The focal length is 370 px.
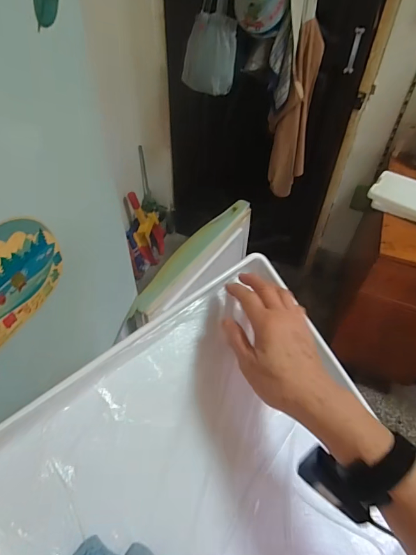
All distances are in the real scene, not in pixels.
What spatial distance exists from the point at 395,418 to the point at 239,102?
1.484 m

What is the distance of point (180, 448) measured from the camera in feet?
1.288

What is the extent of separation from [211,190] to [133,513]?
5.529 ft

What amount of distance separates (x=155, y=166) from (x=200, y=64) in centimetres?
60.6

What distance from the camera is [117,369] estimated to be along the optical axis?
391 mm

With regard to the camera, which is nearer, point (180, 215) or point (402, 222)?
point (402, 222)

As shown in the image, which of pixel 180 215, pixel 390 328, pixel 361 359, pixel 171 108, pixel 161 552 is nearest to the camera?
pixel 161 552

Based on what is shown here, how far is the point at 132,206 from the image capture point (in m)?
1.831

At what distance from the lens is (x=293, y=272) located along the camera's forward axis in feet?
5.877

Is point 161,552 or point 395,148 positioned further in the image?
point 395,148

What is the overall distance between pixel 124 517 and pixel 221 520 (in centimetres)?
10.0

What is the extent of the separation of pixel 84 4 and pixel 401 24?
42.88 inches

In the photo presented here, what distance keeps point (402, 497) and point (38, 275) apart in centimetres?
47.6

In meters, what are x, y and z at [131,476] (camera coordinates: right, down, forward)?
(-0.078, 0.200, 0.369)

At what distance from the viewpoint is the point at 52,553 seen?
329 millimetres

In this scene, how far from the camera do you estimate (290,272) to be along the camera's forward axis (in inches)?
70.67

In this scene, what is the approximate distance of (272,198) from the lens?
174.4 centimetres

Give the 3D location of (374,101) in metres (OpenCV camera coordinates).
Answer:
(0.620, -0.656, 1.361)

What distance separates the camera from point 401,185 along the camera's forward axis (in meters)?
1.200

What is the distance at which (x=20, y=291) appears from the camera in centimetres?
47.9

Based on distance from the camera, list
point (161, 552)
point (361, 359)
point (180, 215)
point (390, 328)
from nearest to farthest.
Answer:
point (161, 552), point (390, 328), point (361, 359), point (180, 215)

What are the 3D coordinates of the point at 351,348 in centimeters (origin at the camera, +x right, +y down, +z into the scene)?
(56.8, 28.1, 144.5)

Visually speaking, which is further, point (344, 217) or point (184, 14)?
point (344, 217)
